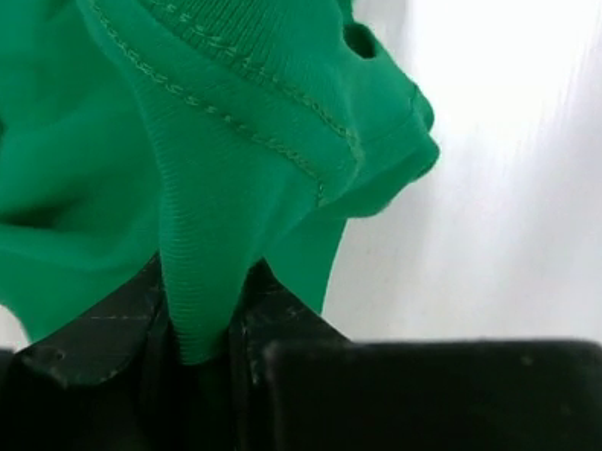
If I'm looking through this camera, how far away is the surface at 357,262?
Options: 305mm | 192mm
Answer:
305mm
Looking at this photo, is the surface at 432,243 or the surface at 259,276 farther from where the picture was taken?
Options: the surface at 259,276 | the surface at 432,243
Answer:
the surface at 432,243
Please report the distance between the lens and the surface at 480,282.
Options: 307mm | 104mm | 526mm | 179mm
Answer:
307mm
